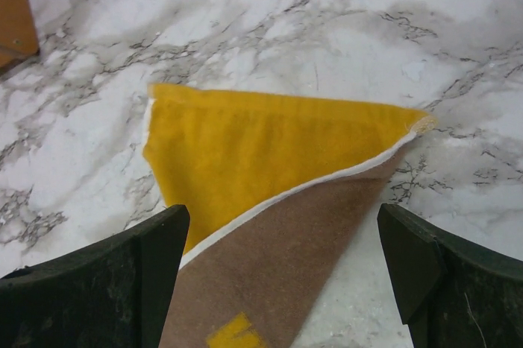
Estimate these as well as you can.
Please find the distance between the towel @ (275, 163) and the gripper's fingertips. 4.0 in
